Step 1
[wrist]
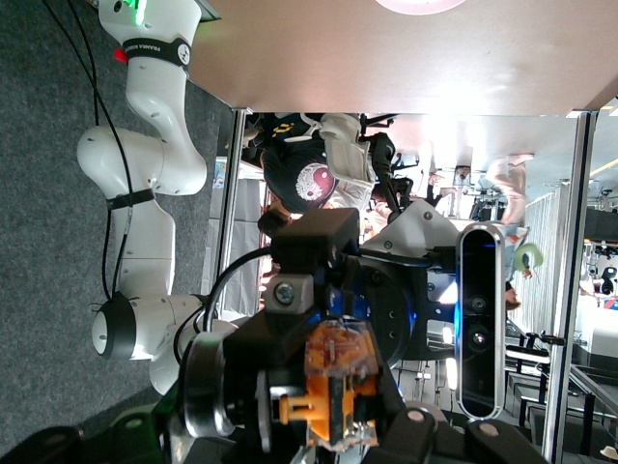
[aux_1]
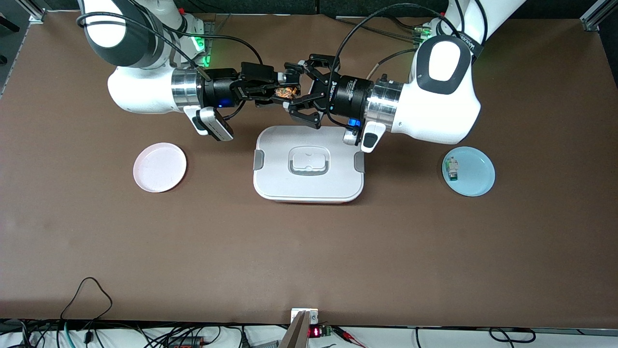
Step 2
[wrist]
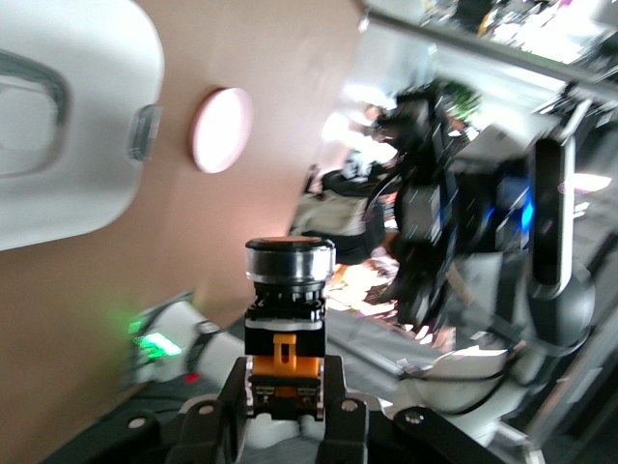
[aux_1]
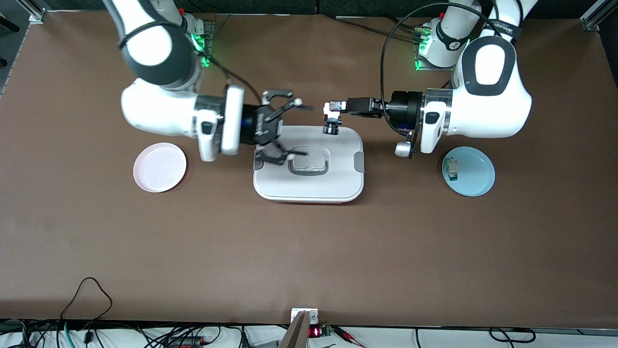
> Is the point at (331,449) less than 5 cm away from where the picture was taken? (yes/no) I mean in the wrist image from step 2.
no
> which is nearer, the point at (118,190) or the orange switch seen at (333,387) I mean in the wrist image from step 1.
the orange switch seen at (333,387)
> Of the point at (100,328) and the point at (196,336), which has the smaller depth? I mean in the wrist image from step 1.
the point at (196,336)
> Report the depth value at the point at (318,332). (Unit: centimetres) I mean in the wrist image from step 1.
14.1 cm
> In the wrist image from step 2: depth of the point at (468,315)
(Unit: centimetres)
34.4 cm
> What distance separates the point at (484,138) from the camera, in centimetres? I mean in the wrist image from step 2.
33.8 cm
